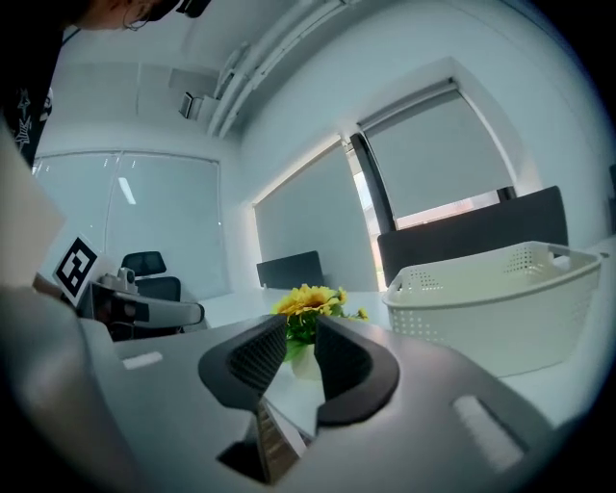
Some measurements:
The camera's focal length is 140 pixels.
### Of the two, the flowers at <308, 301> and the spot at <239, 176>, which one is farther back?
For the flowers at <308, 301> versus the spot at <239, 176>, the deeper object is the spot at <239, 176>.

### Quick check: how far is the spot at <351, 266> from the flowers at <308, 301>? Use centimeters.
The 3D distance between the spot at <351, 266> and the flowers at <308, 301> comes to 67.8 centimeters.

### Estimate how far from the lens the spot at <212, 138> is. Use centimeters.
From the viewpoint of this photo, the spot at <212, 138> is 143.2 centimeters away.

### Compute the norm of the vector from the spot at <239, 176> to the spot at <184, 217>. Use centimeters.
The distance from the spot at <239, 176> to the spot at <184, 217> is 82.1 centimeters.

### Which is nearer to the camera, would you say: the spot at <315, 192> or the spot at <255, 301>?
Between the spot at <315, 192> and the spot at <255, 301>, the one that comes first in depth is the spot at <255, 301>.

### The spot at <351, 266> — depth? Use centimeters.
Relative to the camera, the spot at <351, 266> sits at a depth of 87.2 centimeters.

